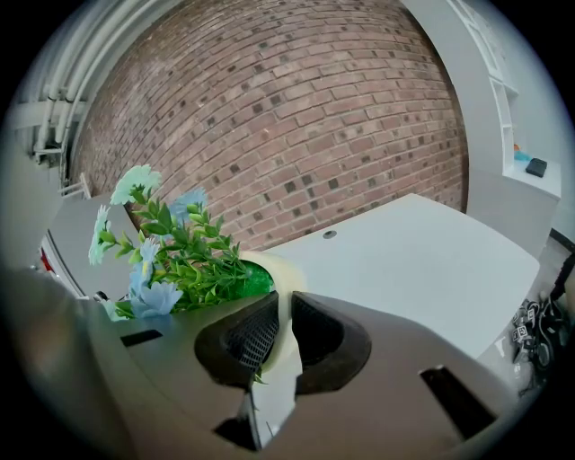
[request] Under 1000 millimeters from the camera, the surface at <305, 150>?
[reply] yes
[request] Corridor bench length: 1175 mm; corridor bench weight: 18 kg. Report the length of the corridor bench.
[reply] 1175 mm
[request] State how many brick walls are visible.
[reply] There is one brick wall.
[request] Give me the range from the camera to the spot at pixel <279, 270>.
[reply] Measured from the camera, the spot at pixel <279, 270> is 117 millimeters away.
[request] How far from the surface at <222, 113> is the spot at pixel <279, 270>?
[reply] The segment joining the spot at pixel <279, 270> and the surface at <222, 113> has a length of 654 millimeters.
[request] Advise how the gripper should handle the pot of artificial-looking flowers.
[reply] Grip the pot gently by its wall and keep it steady so the flowers don't get crushed or fall out.
[request] Is it more than 400 millimeters from the camera to the surface at <213, 221>?
[reply] yes
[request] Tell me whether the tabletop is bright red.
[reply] No, it isn't.
